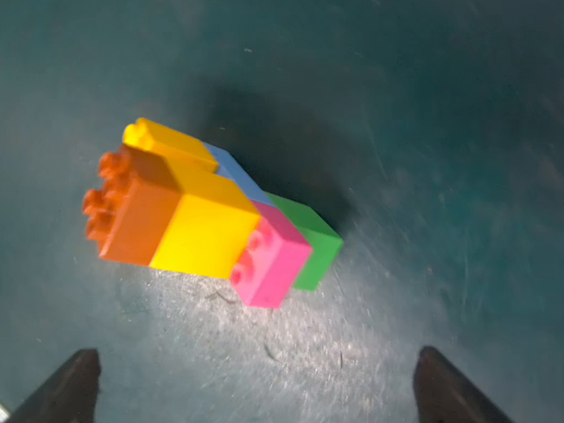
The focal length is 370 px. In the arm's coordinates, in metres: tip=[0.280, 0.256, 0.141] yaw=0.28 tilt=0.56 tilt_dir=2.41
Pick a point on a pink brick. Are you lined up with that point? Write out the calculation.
Pink brick: pixel (273, 261)
Going straight down, the gripper lands at: (296, 287)
Offset right in the picture ≈ -0.008 m
Offset up in the picture ≈ 0.014 m
Picture right, in the arm's axes = (cos(yaw), sin(yaw)) = (cos(0.28), sin(0.28)) = (0.961, 0.276)
Picture up, in the arm's axes = (-sin(yaw), cos(yaw)) = (-0.276, 0.961)
Move = offset right × picture right + offset up × picture up = -0.008 × (0.961, 0.276) + 0.014 × (-0.276, 0.961) = (-0.012, 0.011) m
Goal = tip + move = (0.280, 0.256) + (-0.012, 0.011) = (0.268, 0.267) m
Length of the move = √((-0.012)² + 0.011²) = 0.016 m
Lined up (within 0.02 m)? 0.016 < 0.02, so yes
